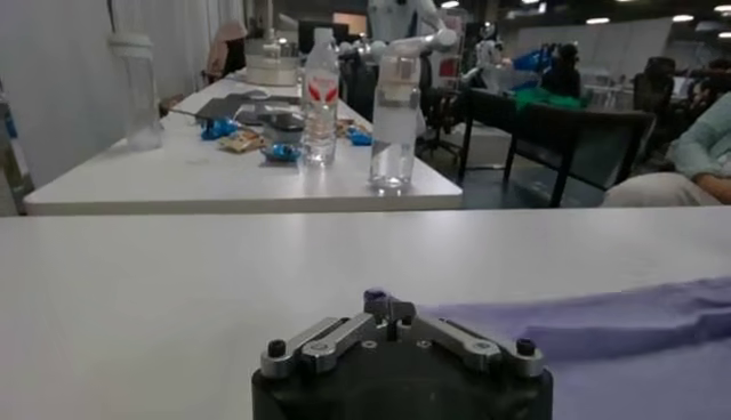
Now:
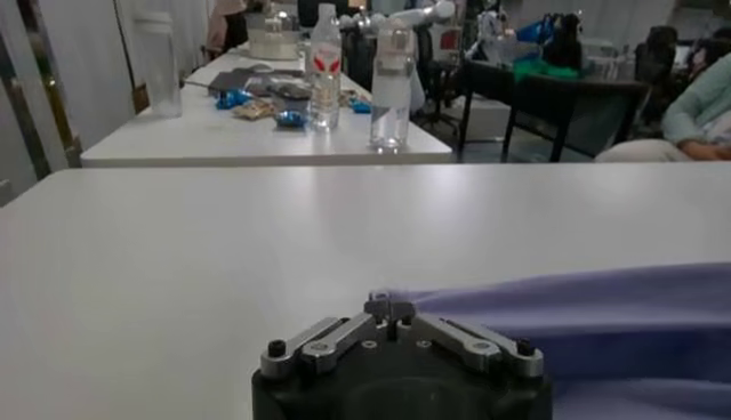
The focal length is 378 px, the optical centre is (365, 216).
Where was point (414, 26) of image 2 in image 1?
[420, 54]
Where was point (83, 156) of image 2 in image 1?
[30, 200]
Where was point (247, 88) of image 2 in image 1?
[237, 117]
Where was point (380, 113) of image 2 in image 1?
[382, 147]
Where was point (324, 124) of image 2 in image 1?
[319, 159]
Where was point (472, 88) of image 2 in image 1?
[472, 116]
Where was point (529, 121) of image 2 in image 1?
[530, 149]
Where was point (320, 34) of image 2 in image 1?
[316, 61]
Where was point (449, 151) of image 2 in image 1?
[458, 192]
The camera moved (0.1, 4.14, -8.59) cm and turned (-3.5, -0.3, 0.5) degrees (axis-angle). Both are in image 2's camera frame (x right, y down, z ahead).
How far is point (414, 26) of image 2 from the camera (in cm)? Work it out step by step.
Same point in image 1: (420, 54)
Lens distortion: small
Without the rotation = (420, 54) rotated by (3.5, 0.3, -0.5) degrees = (422, 25)
Disparity in x = 422 − 414 = 8 px, too small to triangulate
Estimated depth ≈ 189.0 cm
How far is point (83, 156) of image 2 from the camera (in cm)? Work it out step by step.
Same point in image 1: (30, 200)
Lens distortion: small
Without the rotation = (30, 200) rotated by (3.5, 0.3, -0.5) degrees = (32, 180)
Disparity in x = 32 − 83 = -51 px
Pixels from centre = 32 − 365 = -333 px
Depth = (focal length × move right − pixels from centre × move ahead) ÷ disparity = (378 × 0.1 − (-333) × (-8.59)) ÷ (-51) = (37.8 − 2860.47) ÷ (-51) = -2822.67 ÷ (-51) = 55.3 cm
